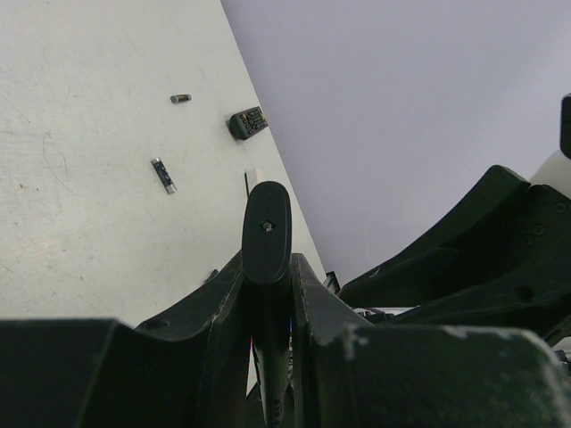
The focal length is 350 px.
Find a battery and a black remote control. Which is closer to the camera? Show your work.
Battery: at (157, 164), depth ≈ 39.2 cm
Black remote control: at (246, 122), depth ≈ 62.4 cm
Depths: 39.2 < 62.4
Answer: battery
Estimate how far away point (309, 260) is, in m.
0.75
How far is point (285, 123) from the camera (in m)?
0.83
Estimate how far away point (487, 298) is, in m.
0.17
